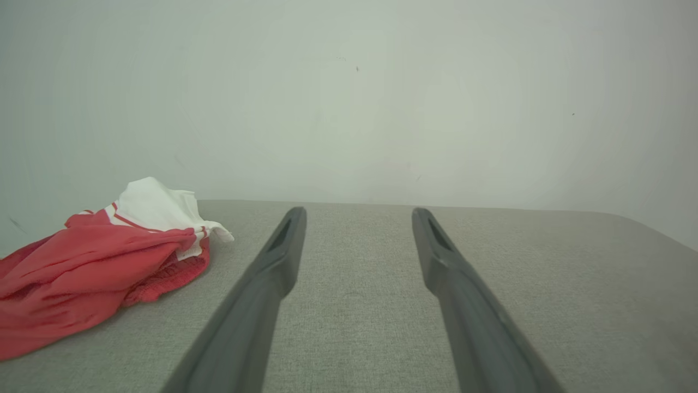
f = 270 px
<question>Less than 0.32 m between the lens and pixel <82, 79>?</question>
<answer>no</answer>
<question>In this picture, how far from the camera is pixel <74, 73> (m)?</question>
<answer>approx. 0.530 m</answer>
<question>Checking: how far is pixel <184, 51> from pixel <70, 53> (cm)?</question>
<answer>approx. 23.5 cm</answer>
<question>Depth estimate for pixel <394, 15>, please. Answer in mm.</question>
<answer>approx. 543 mm</answer>
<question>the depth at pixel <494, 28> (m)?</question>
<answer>approx. 0.569 m</answer>
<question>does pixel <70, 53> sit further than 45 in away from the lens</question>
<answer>no</answer>
